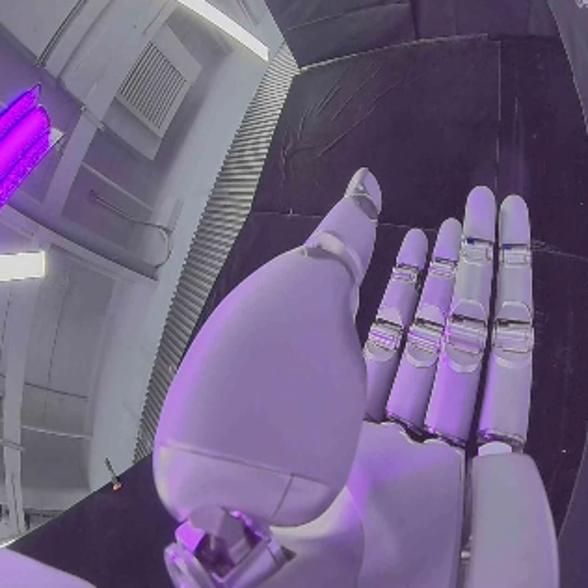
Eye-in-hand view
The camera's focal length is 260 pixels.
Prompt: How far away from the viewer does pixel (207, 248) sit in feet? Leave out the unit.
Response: 5.2

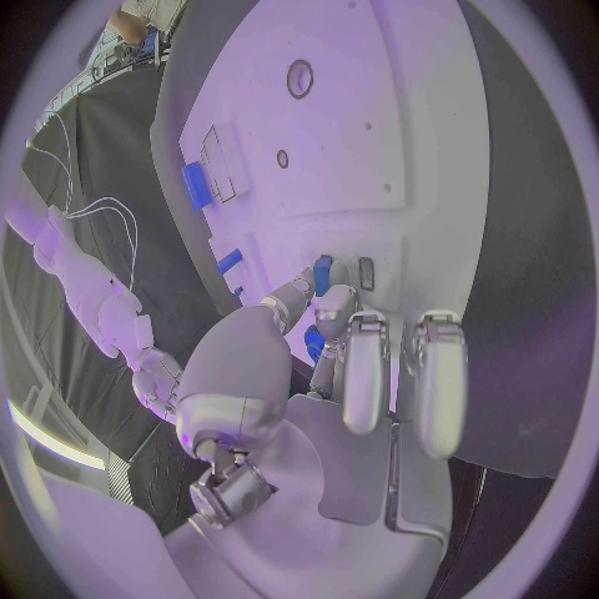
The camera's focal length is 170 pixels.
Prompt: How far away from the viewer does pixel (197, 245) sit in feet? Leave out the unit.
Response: 1.4

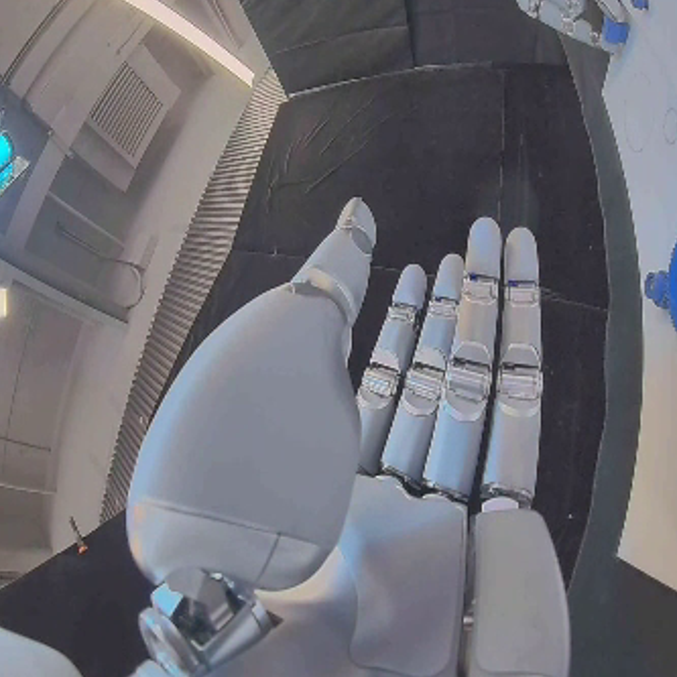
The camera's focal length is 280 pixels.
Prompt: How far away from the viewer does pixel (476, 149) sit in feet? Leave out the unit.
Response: 2.5

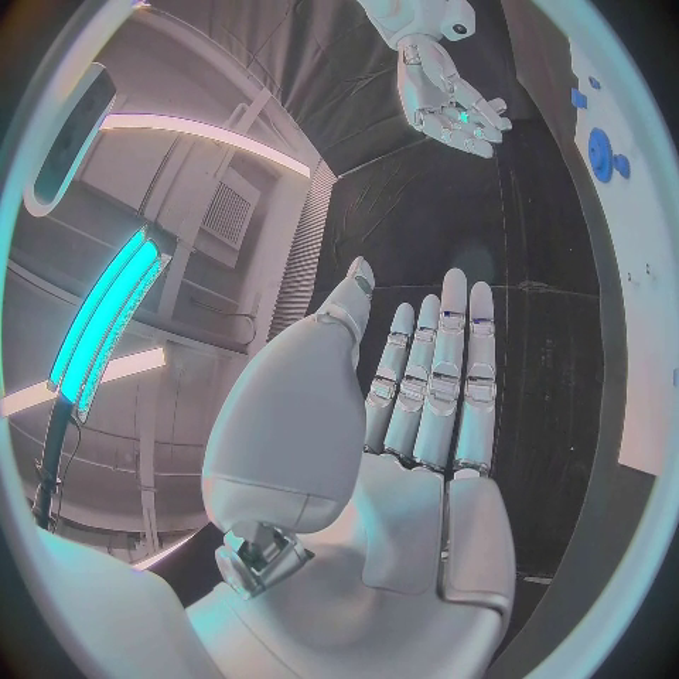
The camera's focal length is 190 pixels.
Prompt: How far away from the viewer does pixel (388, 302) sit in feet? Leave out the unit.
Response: 2.8

